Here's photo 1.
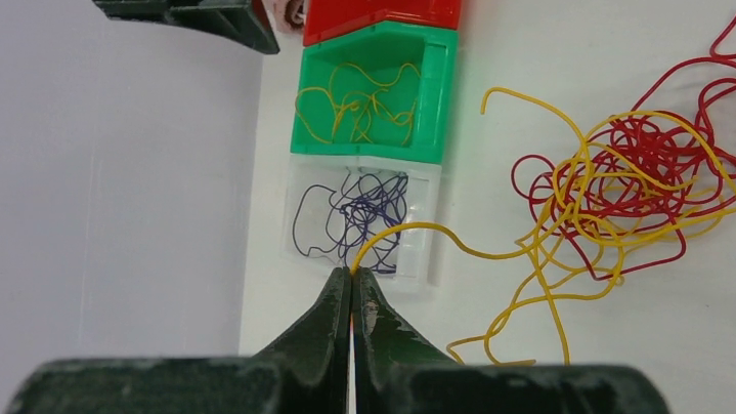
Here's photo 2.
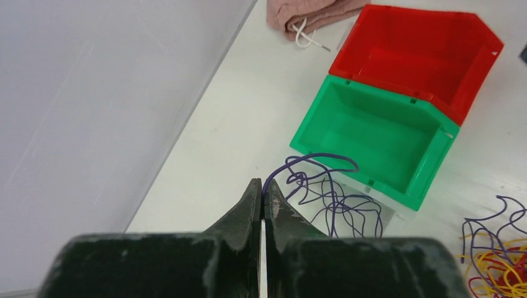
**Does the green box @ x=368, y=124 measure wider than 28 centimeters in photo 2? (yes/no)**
No.

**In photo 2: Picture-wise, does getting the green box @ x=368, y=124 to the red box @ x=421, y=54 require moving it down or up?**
Up.

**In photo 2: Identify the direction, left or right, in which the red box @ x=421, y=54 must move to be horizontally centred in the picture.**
Left.

